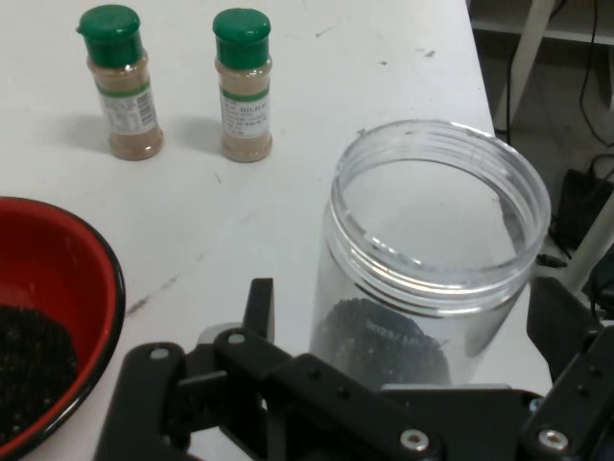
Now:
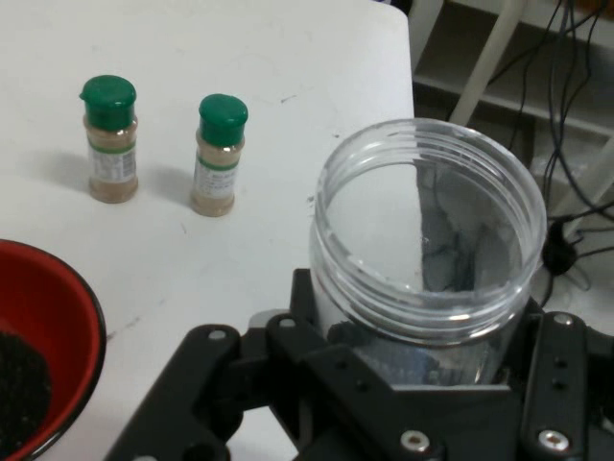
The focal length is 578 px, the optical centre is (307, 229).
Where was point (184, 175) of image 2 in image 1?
[214, 122]
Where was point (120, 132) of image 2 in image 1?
[128, 67]
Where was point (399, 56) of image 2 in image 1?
out of view
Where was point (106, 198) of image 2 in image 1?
[128, 155]
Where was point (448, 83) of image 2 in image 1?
[505, 23]
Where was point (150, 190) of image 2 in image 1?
[177, 143]
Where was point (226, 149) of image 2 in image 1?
[252, 73]
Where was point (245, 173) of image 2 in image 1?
[282, 113]
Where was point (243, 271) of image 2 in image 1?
[289, 217]
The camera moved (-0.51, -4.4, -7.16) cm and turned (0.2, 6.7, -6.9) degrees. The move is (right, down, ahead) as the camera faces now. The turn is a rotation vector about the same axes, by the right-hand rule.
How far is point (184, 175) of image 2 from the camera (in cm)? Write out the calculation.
Match in image 1: (214, 122)
Lens distortion: small
Without the rotation = (214, 122) rotated by (-0.2, -6.7, 6.9) degrees = (157, 107)
Parallax in y = 107 - 175 = -68 px
Pixels from centre = 107 - 229 = -122 px
Depth = (focal length * move down - pixels from centre * move ahead) / parallax = (578 * (-4.4) - (-122) * (-7.16)) / (-68) = (-2543.2 - 873.52) / (-68) = -3416.72 / (-68) = 50.2 cm
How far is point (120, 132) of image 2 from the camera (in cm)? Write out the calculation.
Match in image 1: (128, 67)
Lens distortion: small
Without the rotation = (128, 67) rotated by (-0.2, -6.7, 6.9) degrees = (73, 37)
Parallax in y = 37 - 132 = -95 px
Pixels from centre = 37 - 229 = -192 px
Depth = (focal length * move down - pixels from centre * move ahead) / parallax = (578 * (-4.4) - (-192) * (-7.16)) / (-95) = (-2543.2 - 1374.72) / (-95) = -3917.92 / (-95) = 41.2 cm
